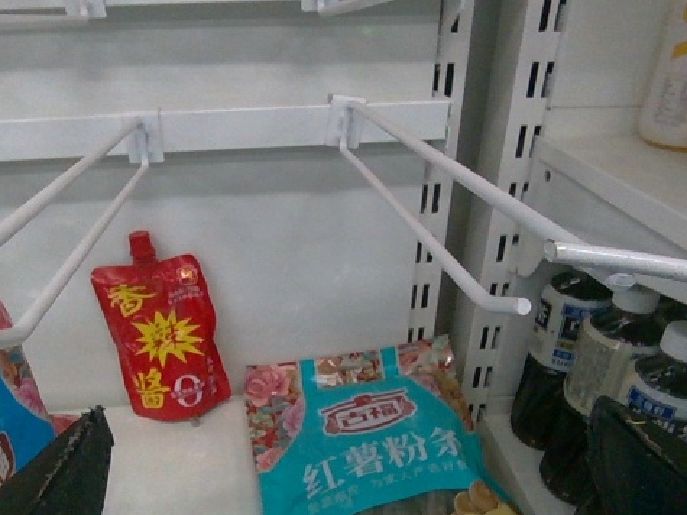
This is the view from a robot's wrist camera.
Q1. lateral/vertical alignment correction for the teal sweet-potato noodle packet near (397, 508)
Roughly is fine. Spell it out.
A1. right two inches / down ten inches

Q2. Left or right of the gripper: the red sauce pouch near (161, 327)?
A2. left

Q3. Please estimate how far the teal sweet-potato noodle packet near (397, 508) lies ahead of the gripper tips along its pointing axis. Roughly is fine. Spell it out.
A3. eight inches

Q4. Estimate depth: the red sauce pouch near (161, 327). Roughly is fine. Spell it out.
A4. twenty inches

